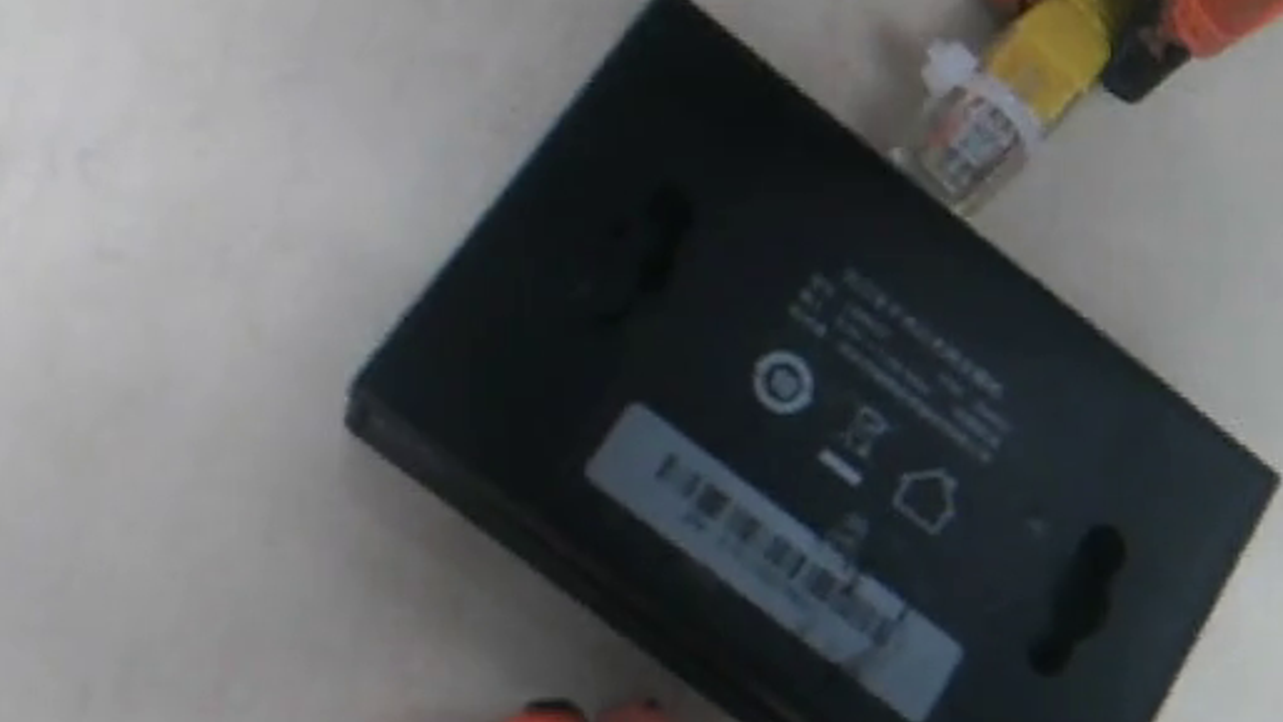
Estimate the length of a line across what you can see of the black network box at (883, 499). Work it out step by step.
Physical span ≈ 8.2 cm
Edge pixels: (497, 198), (1157, 712)
Apparent span = √((1157 − 497)² + (712 − 198)²) = 837 px
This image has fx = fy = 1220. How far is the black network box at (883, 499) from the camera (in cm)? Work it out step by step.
Distance = focal length × physical span ÷ apparent span = 1220 × 8.2 ÷ 837 = 12.0 cm
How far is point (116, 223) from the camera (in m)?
0.130
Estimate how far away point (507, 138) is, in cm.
14.1
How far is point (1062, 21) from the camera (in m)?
0.135
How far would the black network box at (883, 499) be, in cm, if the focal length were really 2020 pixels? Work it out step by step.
Distance = focal length × physical span ÷ apparent span = 2020 × 8.2 ÷ 837 = 19.8 cm
